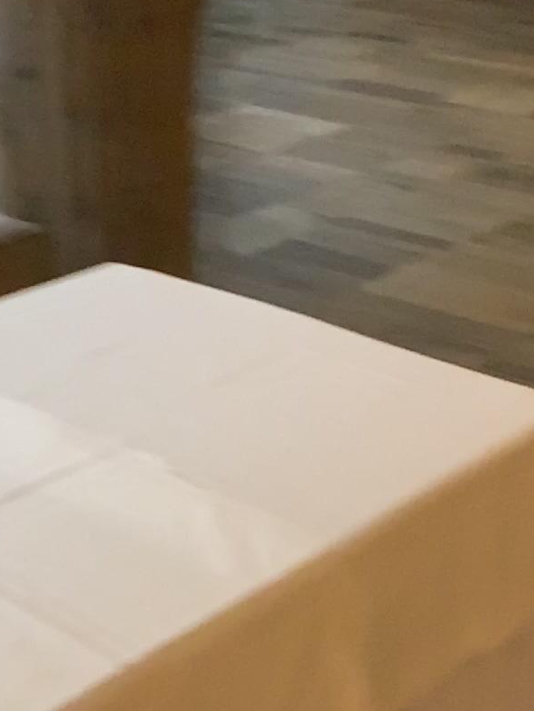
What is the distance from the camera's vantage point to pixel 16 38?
3.19m

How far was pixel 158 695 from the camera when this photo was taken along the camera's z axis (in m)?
1.38

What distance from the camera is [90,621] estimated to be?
1.37 m

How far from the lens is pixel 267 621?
4.91 feet

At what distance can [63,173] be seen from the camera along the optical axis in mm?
3334

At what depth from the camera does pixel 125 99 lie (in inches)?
133

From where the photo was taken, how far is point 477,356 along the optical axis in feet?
12.8

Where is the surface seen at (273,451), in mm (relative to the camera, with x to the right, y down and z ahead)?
(8, 115, 1703)

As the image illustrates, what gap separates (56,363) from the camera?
194 cm

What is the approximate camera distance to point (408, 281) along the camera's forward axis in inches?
172
